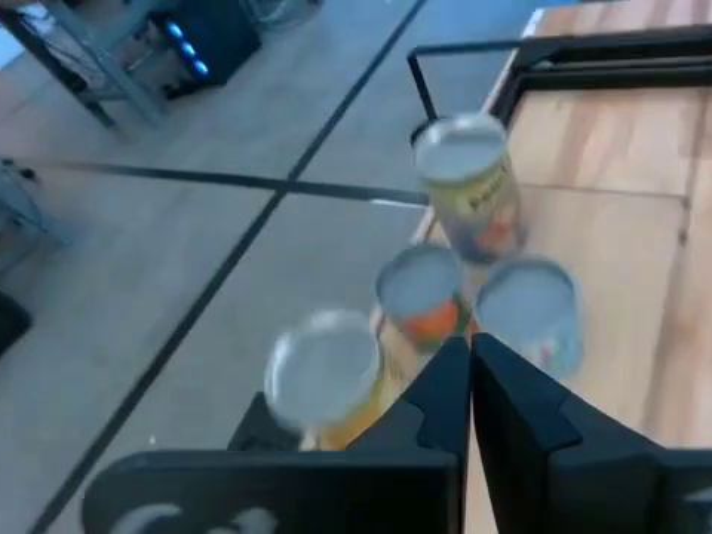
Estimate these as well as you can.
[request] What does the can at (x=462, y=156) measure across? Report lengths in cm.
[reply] 6 cm
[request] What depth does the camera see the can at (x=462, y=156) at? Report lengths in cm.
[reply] 32 cm
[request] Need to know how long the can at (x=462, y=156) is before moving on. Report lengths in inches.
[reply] 4 in
